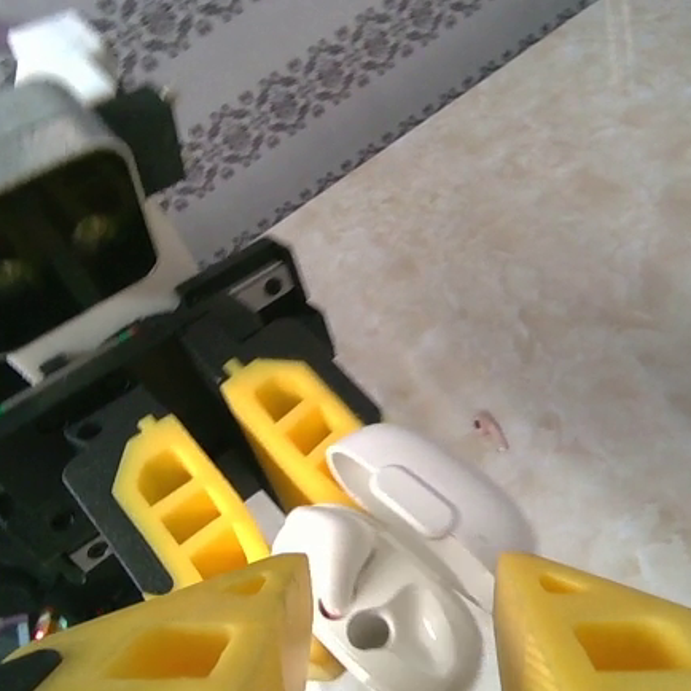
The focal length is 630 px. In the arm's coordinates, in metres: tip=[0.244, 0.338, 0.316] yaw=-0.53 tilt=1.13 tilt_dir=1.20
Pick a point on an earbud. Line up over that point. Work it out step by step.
Earbud: pixel (330, 535)
Spot straight below the gripper: (440, 615)
Error right in the picture ≈ -0.016 m
Error up in the picture ≈ 0.011 m
Picture right, in the arm's axes = (cos(yaw), sin(yaw)) = (cos(-0.53), sin(-0.53)) = (0.863, -0.506)
Picture up, in the arm's axes = (-sin(yaw), cos(yaw)) = (0.506, 0.863)
Move = error right × picture right + error up × picture up = -0.016 × (0.863, -0.506) + 0.011 × (0.506, 0.863) = (-0.008, 0.018) m
Target = tip + move = (0.244, 0.338) + (-0.008, 0.018) = (0.236, 0.356) m
Length of the move = √((-0.008)² + 0.018²) = 0.01970 m
Already lined up (within 0.02 m)? 0.01970 < 0.02, so yes
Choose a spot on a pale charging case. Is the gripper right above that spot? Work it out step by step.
Pale charging case: pixel (440, 523)
Spot straight below the gripper: (440, 615)
Error right in the picture ≈ 0.005 m
Error up in the picture ≈ 0.010 m
Picture right, in the arm's axes = (cos(yaw), sin(yaw)) = (cos(-0.53), sin(-0.53)) = (0.863, -0.506)
Picture up, in the arm's axes = (-sin(yaw), cos(yaw)) = (0.506, 0.863)
Move = error right × picture right + error up × picture up = 0.005 × (0.863, -0.506) + 0.010 × (0.506, 0.863) = (0.009, 0.006) m
Target = tip + move = (0.244, 0.338) + (0.009, 0.006) = (0.253, 0.344) m
Length of the move = √(0.009² + 0.006²) = 0.011 m
Lined up (within 0.02 m)? 0.011 < 0.02, so yes
